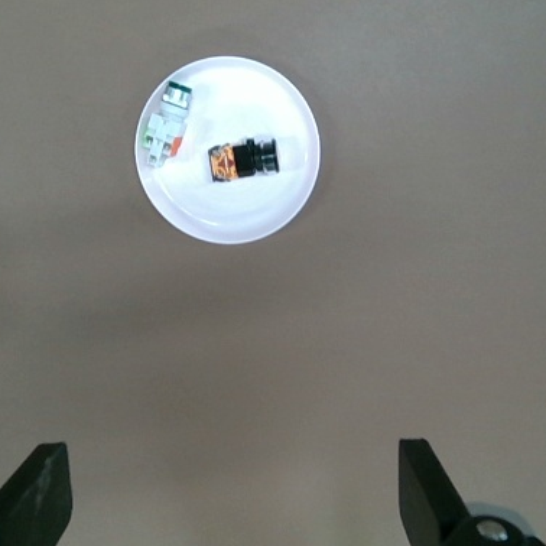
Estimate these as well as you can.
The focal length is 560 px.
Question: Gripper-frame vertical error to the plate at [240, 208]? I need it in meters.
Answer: Up by 0.051 m

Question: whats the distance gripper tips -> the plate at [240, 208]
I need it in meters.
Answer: 0.431 m

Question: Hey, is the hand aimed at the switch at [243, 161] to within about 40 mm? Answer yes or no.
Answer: No

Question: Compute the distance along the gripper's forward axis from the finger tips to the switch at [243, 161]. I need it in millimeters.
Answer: 395 mm

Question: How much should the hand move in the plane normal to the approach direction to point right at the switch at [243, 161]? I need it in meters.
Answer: Left by 0.012 m, up by 0.099 m

